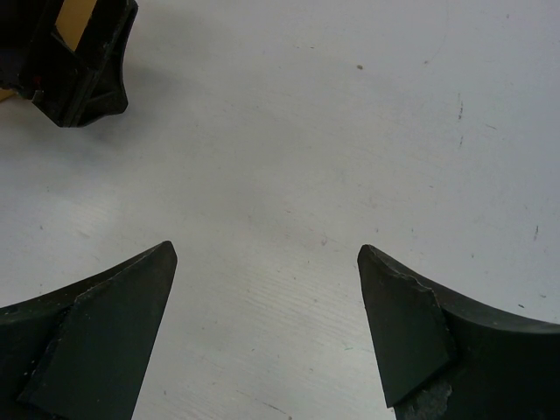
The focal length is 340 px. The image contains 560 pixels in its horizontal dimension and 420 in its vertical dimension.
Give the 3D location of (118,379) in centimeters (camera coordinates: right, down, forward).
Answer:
(-4.8, 4.9, 10.0)

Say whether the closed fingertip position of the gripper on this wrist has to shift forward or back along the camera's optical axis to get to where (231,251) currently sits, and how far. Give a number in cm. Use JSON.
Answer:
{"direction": "forward", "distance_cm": 13.1}

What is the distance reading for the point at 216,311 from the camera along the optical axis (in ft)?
0.860

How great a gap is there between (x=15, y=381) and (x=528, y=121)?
1.394 feet

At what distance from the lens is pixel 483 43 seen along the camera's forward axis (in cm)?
37.7

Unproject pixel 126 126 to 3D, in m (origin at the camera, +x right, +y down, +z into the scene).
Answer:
(-0.145, -0.084, 0.322)

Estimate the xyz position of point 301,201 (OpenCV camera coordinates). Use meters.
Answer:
(0.018, -0.012, 0.299)

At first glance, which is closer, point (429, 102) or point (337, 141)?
point (337, 141)

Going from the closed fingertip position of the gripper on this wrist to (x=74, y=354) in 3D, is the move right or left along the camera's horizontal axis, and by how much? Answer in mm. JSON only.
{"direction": "left", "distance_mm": 42}

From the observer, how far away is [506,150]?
12.81 inches

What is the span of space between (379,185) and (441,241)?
70mm

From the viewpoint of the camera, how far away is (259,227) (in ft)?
0.948

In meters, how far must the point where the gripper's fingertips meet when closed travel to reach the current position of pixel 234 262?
0.133

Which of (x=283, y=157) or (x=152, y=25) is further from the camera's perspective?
(x=152, y=25)

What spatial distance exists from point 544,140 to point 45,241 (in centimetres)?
46.4

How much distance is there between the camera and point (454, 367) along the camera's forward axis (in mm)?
70

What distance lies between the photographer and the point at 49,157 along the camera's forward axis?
307 millimetres

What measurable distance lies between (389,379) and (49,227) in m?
0.289

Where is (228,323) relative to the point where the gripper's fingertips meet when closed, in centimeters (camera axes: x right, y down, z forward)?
(-3.3, 6.5, 11.0)

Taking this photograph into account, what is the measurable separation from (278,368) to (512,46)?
0.415 meters

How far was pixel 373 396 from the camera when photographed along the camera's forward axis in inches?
9.58

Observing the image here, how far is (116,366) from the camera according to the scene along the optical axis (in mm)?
99

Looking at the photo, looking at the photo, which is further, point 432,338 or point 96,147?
point 96,147

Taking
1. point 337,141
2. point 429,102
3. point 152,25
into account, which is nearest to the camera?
point 337,141

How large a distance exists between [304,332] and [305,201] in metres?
0.108

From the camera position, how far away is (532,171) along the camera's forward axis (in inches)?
12.50

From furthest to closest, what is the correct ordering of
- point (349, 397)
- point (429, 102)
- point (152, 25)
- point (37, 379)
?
point (152, 25) → point (429, 102) → point (349, 397) → point (37, 379)
